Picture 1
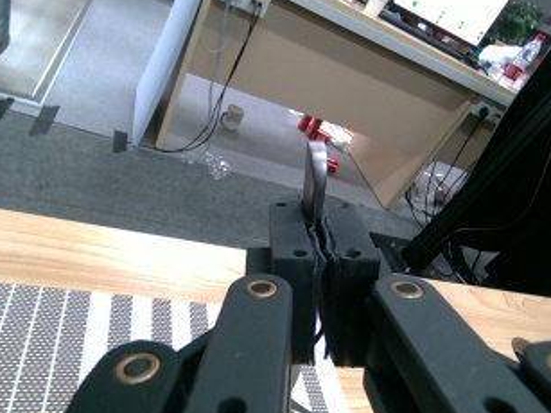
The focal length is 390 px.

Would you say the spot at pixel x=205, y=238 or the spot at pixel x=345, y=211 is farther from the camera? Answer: the spot at pixel x=205, y=238
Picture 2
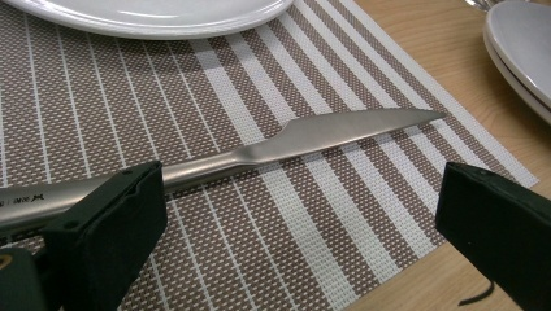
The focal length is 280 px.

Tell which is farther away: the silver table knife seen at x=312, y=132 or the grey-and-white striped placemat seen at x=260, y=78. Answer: the grey-and-white striped placemat
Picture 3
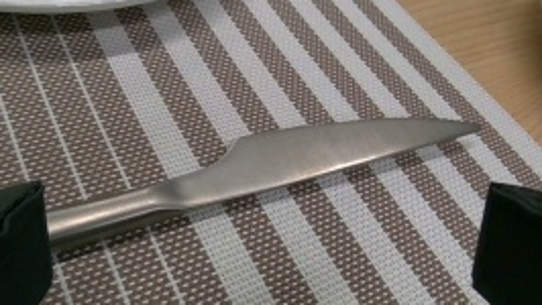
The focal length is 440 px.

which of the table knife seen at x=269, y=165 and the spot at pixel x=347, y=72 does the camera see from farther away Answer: the spot at pixel x=347, y=72
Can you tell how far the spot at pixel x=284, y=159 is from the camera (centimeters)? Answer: 14.2 cm
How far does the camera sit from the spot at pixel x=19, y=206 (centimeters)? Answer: 7.1 cm
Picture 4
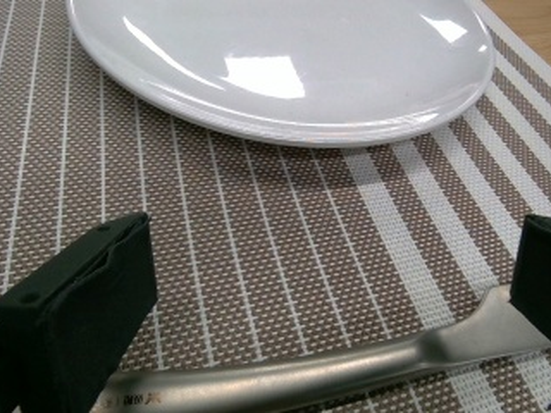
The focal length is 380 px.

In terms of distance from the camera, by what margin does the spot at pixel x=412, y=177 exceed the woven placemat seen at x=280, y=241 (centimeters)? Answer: 2.2 cm
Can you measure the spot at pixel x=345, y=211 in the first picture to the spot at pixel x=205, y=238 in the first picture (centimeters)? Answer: 118.3 cm
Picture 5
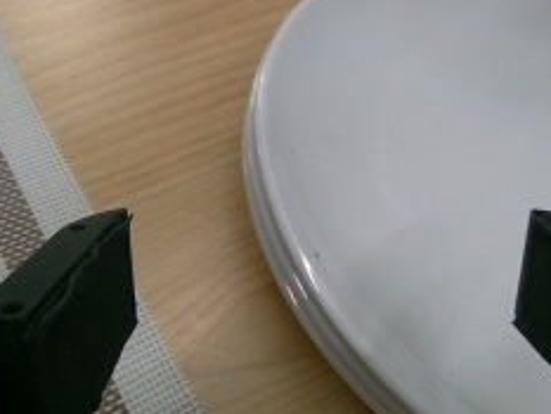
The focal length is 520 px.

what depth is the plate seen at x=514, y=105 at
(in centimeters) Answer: 19.3 cm
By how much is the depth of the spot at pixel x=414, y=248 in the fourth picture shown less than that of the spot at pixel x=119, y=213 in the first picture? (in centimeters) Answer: 104.9 cm
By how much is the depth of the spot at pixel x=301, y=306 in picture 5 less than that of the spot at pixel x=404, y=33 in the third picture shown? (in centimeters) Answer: 9.5 cm
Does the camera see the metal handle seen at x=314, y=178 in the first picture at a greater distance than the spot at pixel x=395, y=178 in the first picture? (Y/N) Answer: N
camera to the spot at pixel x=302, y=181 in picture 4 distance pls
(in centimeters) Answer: 14.0 cm
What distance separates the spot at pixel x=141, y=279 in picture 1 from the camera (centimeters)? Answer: 24.0 cm
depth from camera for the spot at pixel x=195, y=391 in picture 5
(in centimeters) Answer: 12.4 cm
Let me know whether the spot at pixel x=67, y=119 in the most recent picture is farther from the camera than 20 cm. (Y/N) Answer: N
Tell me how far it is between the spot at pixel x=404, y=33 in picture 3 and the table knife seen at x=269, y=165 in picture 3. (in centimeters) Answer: 11.7 cm
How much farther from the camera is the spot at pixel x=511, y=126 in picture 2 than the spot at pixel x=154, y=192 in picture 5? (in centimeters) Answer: 3.2 cm
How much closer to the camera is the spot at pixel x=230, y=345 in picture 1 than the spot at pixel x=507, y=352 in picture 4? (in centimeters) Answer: 4.8 cm
